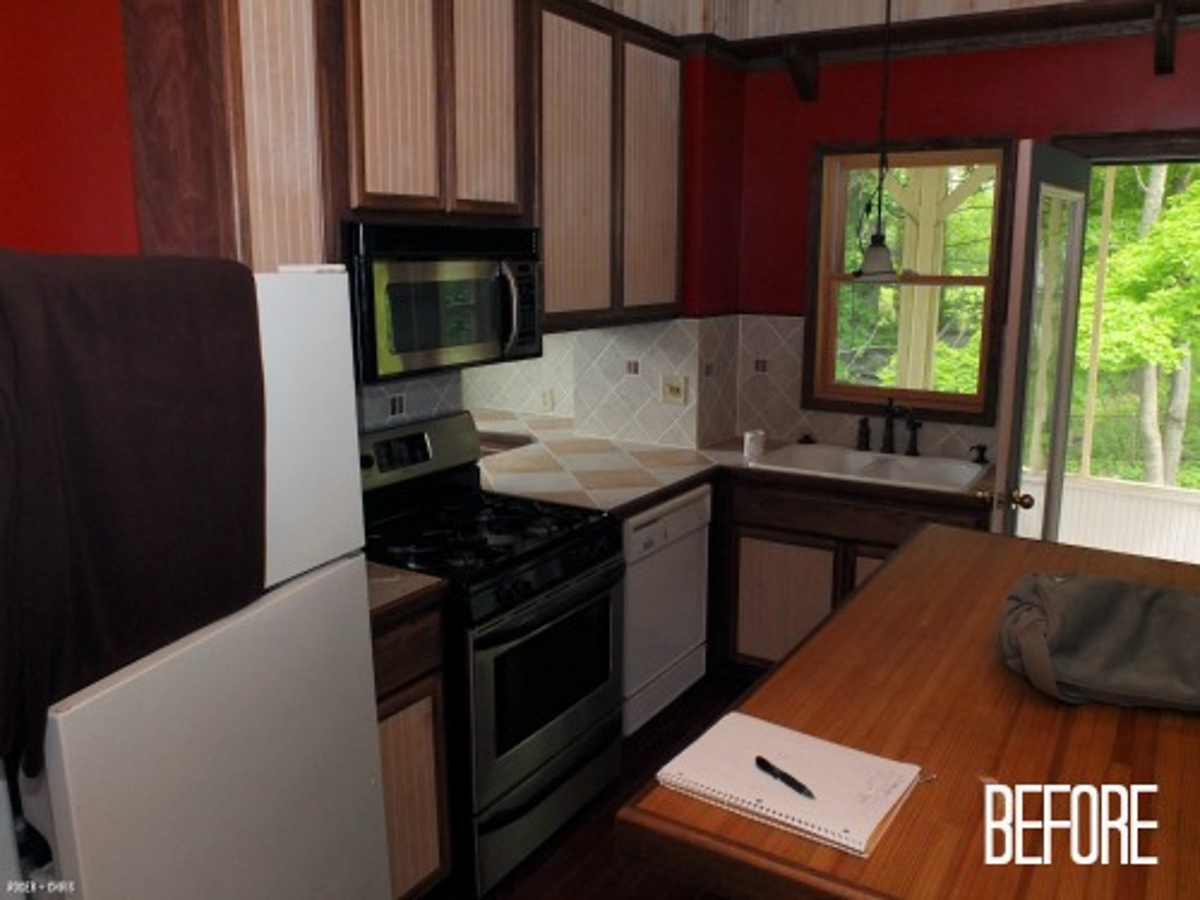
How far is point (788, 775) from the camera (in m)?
1.25
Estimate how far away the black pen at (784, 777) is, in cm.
124.7
